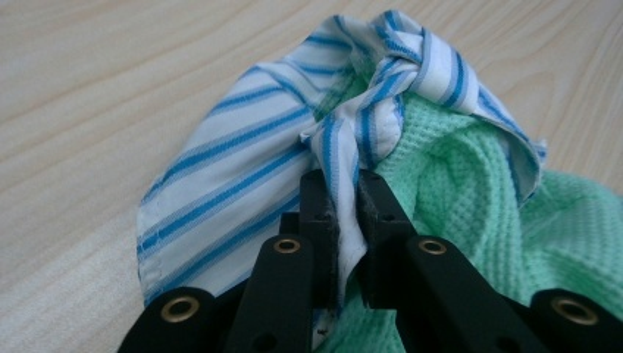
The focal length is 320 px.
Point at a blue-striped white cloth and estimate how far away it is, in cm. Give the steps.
Position in the image: (269, 136)
Edge pixels: (138, 254), (479, 82)
Size in the image = √((479 − 138)² + (254 − 82)²) = 382 px
Real size ≈ 11.6 cm
Depth = focal length × real size / size in the image = 320 × 11.6 / 382 = 9.7 cm
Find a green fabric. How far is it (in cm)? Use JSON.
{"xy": [545, 246], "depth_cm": 9.9}
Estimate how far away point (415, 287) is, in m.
0.065
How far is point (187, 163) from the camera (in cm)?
9.5
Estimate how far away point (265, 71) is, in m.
0.128
